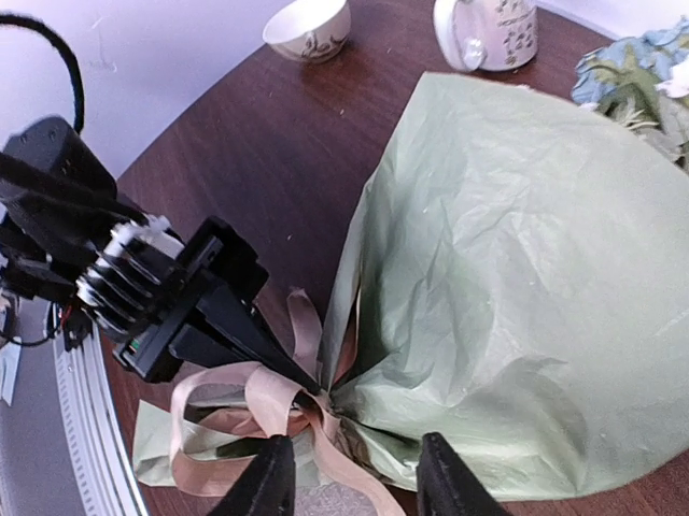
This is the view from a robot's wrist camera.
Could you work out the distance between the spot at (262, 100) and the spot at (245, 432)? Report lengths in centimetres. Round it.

approx. 41 centimetres

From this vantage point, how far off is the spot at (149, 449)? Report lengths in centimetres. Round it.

approx. 18 centimetres

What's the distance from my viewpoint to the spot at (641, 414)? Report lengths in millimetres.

approx. 109 millimetres

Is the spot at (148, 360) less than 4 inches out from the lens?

no

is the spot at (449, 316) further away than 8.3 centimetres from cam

yes

